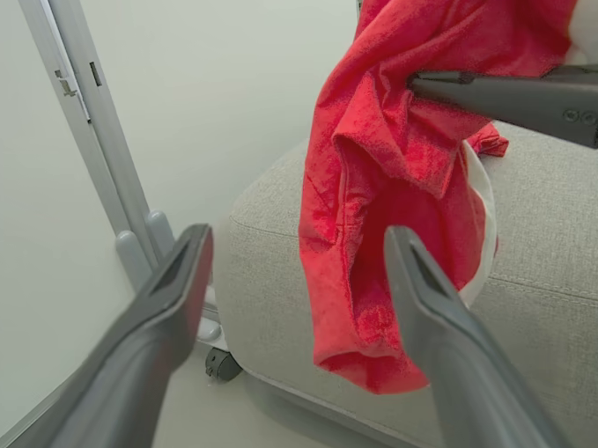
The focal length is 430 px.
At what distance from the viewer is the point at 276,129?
100.9 cm

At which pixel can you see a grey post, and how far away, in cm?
[74,79], 58.7 cm

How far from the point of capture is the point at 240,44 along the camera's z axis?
0.851 metres

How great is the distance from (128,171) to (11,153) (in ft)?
0.591

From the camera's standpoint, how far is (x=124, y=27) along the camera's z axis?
62.9 centimetres

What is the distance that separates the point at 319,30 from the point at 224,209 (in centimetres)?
54.6

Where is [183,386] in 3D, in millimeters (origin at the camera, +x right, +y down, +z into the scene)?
(-185, 264, 695)

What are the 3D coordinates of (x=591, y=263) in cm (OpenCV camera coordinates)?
(22.5, 3.1, 33.5)

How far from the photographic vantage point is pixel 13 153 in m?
0.527

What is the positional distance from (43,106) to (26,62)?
5.7 cm

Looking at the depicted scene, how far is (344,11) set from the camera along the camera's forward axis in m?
1.191

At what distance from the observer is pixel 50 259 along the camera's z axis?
59.1 cm

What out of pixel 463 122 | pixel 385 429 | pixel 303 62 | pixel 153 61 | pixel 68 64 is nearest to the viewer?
pixel 463 122

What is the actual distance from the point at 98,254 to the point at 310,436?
0.413 metres

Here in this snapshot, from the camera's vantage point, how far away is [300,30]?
1.019 metres

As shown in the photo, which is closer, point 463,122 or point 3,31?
point 463,122

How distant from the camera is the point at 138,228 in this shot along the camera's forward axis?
2.345ft

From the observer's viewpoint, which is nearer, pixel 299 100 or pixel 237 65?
pixel 237 65
